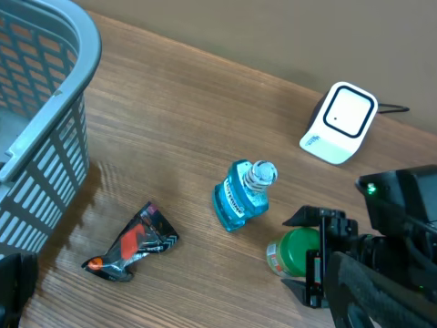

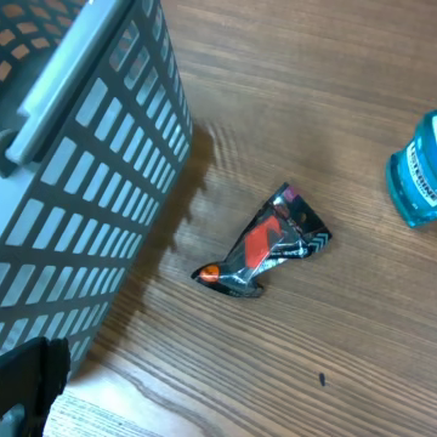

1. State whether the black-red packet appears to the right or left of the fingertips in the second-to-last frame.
Left.
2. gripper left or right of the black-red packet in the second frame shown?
Left.
